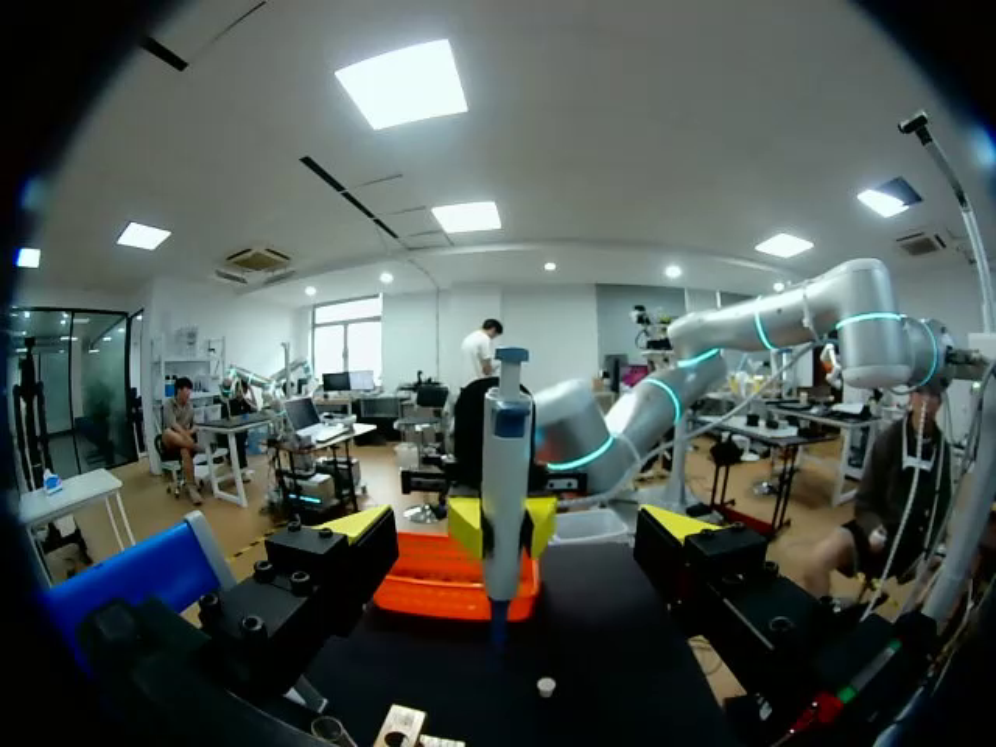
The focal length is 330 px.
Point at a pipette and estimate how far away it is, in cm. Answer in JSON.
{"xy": [506, 469], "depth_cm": 16.0}
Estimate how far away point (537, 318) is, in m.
5.292
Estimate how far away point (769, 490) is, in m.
2.359
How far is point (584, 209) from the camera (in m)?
2.792
